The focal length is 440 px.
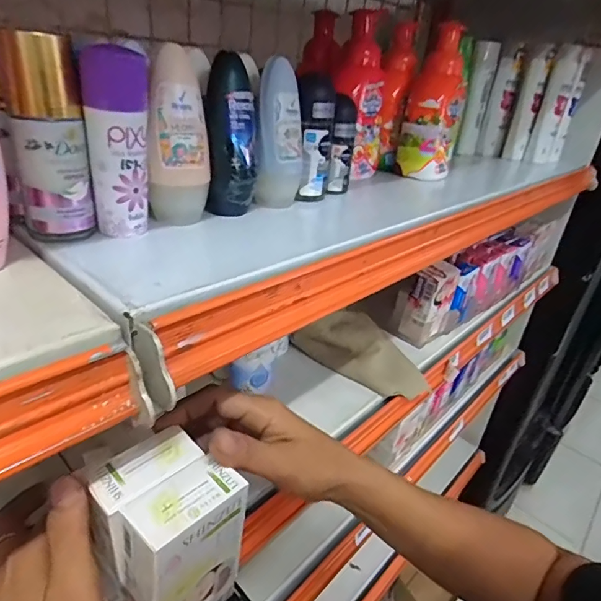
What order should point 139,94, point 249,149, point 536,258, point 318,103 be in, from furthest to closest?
point 536,258 → point 318,103 → point 249,149 → point 139,94

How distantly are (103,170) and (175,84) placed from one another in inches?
2.85

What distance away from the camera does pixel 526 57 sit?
27.60 inches

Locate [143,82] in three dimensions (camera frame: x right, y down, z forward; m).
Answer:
(-0.090, -0.125, 0.255)

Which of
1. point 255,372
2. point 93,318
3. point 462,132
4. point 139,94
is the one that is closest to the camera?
point 93,318

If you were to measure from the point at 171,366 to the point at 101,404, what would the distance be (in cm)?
3.5

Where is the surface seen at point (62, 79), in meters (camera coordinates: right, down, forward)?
(-0.129, -0.119, 0.240)

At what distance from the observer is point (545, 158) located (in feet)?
2.482

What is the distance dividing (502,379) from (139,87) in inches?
36.44

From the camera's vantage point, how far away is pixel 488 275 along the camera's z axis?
632 millimetres

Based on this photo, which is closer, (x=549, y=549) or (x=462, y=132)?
(x=549, y=549)

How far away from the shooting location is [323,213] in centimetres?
42.6

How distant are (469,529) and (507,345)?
79.9 centimetres

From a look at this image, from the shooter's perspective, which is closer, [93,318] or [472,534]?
[93,318]

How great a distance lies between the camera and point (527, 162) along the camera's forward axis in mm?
758

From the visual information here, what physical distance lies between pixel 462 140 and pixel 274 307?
2.132ft

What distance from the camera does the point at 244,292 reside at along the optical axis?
0.807ft

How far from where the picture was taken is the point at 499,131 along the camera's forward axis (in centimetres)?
75.3

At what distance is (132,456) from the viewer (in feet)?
0.845

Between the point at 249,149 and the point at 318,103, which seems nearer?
the point at 249,149

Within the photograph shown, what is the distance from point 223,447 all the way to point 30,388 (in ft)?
0.378

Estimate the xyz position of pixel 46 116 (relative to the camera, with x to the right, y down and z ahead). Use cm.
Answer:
(-13.8, -10.0, 24.1)

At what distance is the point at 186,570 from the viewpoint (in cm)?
24.3
